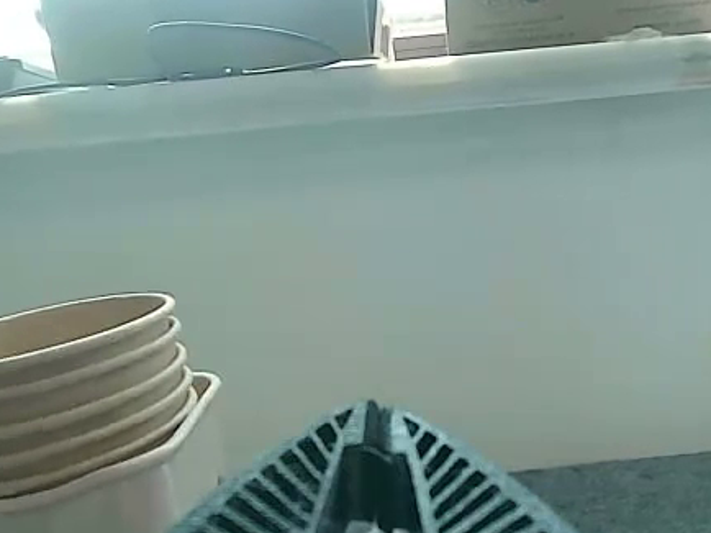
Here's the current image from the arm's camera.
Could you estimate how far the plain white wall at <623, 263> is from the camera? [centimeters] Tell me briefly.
Roughly 46.8 centimeters.
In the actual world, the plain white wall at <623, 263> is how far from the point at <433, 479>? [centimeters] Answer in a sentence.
The distance is about 39.7 centimeters.
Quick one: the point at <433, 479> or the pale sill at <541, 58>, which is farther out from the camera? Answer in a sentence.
The more distant is the pale sill at <541, 58>.
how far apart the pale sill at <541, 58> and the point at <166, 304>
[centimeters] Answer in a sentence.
They're about 28.2 centimeters apart.
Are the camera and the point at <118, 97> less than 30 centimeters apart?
Nope
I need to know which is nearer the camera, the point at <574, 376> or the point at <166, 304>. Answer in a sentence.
That would be the point at <166, 304>.
